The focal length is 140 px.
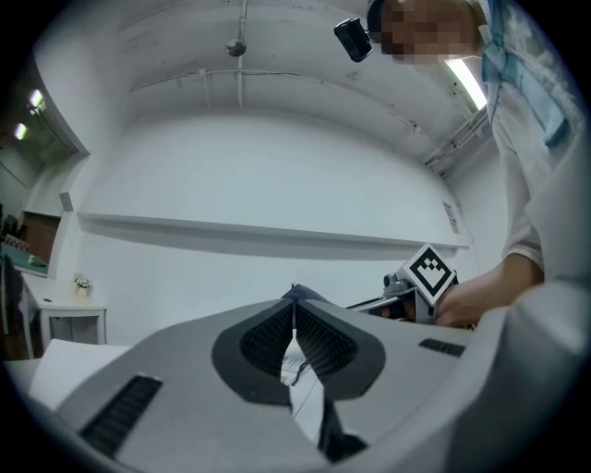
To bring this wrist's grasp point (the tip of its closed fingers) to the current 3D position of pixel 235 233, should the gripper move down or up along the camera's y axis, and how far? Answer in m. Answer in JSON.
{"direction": "up", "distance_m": 0.059}

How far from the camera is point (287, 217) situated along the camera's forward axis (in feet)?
3.040

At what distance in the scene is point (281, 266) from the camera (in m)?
0.935

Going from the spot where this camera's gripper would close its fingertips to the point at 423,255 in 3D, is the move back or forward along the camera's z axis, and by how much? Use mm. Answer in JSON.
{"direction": "forward", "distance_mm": 48}

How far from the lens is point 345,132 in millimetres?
1508

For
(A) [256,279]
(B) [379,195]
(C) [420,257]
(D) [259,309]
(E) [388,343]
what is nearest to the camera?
(E) [388,343]

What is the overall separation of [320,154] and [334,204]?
0.563m

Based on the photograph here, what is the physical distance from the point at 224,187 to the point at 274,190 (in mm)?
358

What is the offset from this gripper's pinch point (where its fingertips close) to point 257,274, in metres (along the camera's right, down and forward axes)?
(-0.260, 0.218, 0.776)

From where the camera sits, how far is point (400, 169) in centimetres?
154.6

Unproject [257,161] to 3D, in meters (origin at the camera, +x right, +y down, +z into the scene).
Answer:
(-0.306, -0.591, 1.029)

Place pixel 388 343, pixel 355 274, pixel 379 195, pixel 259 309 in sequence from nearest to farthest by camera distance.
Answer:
pixel 388 343
pixel 259 309
pixel 355 274
pixel 379 195

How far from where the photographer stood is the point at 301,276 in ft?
3.093

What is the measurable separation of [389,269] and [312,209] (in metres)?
0.905

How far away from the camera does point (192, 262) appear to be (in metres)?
0.809

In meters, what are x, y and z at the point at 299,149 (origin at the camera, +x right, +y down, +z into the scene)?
(0.043, -0.797, 1.184)

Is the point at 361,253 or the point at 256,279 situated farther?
the point at 361,253

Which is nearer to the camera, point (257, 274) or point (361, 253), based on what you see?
point (257, 274)

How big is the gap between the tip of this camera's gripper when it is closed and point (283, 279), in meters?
0.846

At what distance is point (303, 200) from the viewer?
39.28 inches

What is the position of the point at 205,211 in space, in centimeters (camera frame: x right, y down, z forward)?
(-58.4, -15.0, 81.0)

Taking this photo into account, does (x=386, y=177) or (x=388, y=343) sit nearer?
(x=388, y=343)

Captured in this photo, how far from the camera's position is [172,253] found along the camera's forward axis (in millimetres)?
787

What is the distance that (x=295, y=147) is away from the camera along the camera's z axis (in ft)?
3.868

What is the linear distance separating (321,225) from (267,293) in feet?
1.941

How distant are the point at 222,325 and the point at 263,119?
1.791 meters

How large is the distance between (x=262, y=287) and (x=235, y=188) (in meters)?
0.704
